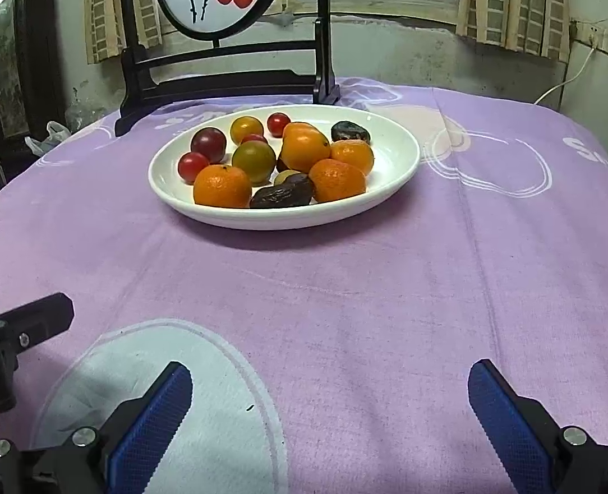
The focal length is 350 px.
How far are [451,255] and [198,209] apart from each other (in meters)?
0.18

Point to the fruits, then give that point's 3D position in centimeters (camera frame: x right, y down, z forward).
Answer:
[253,162], at (-4.4, -7.3, 28.9)

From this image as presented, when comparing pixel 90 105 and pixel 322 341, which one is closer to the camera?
pixel 322 341

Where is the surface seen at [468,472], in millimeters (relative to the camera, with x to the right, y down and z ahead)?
(73, 101, 118)

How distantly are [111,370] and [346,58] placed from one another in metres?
1.09

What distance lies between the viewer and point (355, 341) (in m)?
0.18

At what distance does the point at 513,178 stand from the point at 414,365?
241 millimetres

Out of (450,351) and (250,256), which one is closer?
(450,351)

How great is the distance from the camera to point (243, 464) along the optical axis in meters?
0.13

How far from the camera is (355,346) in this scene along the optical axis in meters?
0.18

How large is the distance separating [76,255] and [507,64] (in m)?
1.17

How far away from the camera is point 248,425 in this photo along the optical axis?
148 mm

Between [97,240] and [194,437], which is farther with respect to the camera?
[97,240]

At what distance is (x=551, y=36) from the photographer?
61.5 centimetres

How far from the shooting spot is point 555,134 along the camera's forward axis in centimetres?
38.6

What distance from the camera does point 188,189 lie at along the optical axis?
311 millimetres

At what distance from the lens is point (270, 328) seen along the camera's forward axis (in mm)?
194

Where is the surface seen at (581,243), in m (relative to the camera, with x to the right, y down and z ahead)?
(0.233, -0.007, 0.222)

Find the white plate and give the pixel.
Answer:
(386, 188)
